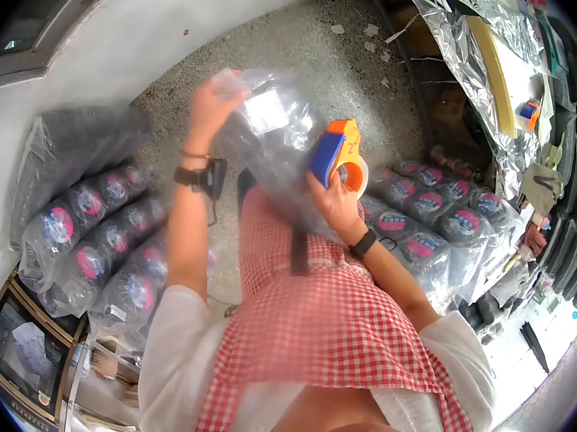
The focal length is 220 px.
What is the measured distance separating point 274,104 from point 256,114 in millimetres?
39

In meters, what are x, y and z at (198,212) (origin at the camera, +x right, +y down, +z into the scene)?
(-0.138, -0.005, 0.320)

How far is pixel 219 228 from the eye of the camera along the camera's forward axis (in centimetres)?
134.4

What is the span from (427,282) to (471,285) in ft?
1.210

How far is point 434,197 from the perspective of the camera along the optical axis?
85.4cm

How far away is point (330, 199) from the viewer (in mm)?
392

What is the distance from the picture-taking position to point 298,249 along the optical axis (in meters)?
0.383

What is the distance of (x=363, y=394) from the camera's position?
0.407 ft

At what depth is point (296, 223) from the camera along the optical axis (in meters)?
0.486

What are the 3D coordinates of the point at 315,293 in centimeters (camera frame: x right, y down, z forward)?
(3.1, 8.9, 24.2)

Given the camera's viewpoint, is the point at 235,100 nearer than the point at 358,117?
Yes

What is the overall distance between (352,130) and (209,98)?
0.253 meters

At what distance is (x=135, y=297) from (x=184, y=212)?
569 mm

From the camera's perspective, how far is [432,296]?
2.338 ft

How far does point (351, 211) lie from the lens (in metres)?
0.405

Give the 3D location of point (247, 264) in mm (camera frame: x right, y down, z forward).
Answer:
(-82, 97, 436)

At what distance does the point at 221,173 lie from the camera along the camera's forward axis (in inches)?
14.26

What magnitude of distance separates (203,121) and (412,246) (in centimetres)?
81.9

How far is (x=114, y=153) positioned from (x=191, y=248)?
2.631ft
